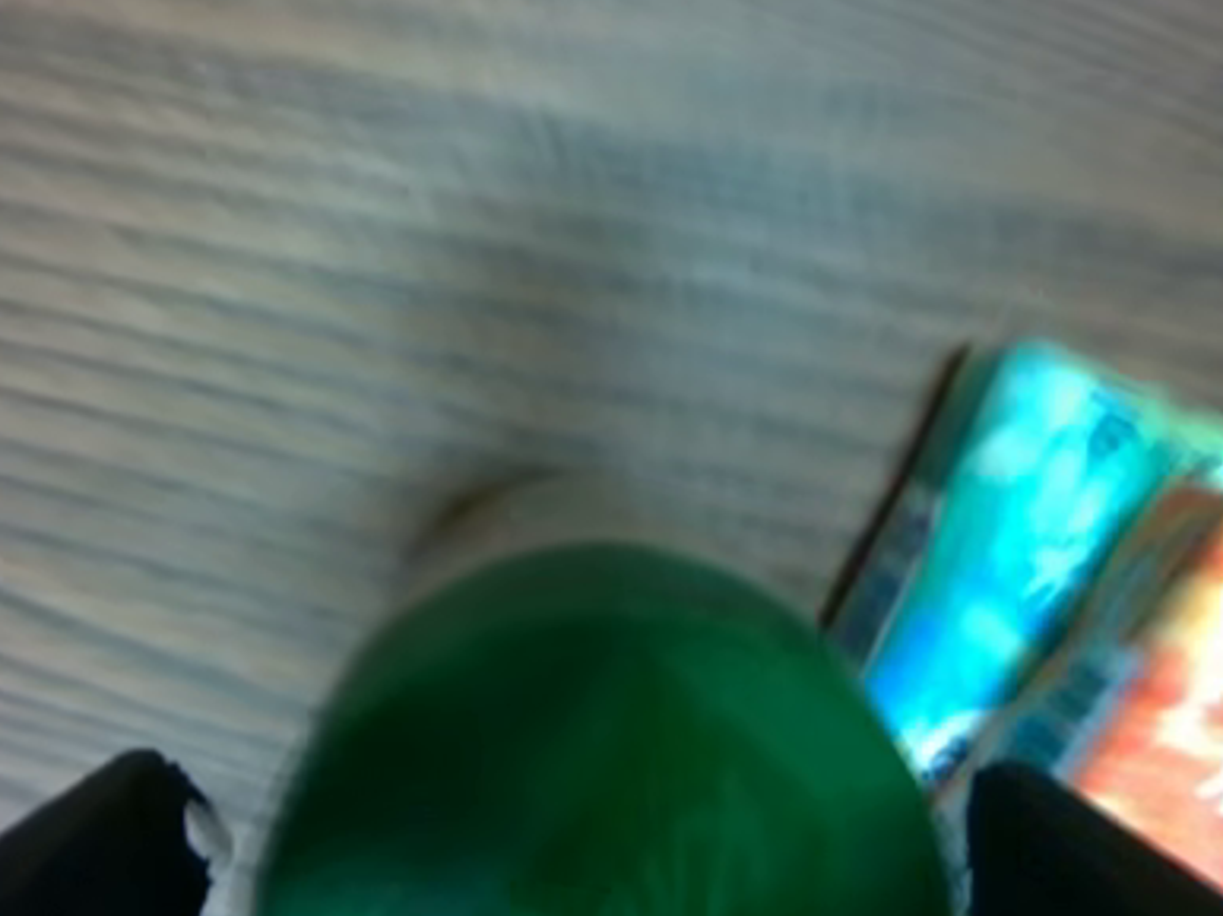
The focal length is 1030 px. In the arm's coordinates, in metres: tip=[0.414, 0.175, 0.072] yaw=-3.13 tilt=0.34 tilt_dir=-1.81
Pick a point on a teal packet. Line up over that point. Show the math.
Teal packet: at (1059, 442)
Where the gripper would land: (600, 809)
Offset right in the image ~ 0.075 m
Offset up in the image ~ 0.028 m
Image right, in the arm's axes = (cos(yaw), sin(yaw)) = (cos(-3.13), sin(-3.13)) = (-1.000, -0.012)
Image up, in the arm's axes = (-sin(yaw), cos(yaw)) = (0.012, -1.000)
Move = offset right * image right + offset up * image up = 0.075 * (-1.000, -0.012) + 0.028 * (0.012, -1.000) = (-0.075, -0.029) m
New position = tip + move = (0.414, 0.175) + (-0.075, -0.029) = (0.339, 0.146) m
Distance to move = sqrt((-0.075)**2 + (-0.029)**2) = 0.080 m
Lined up before moving (within 0.02 m)? 0.080 >= 0.02, so no
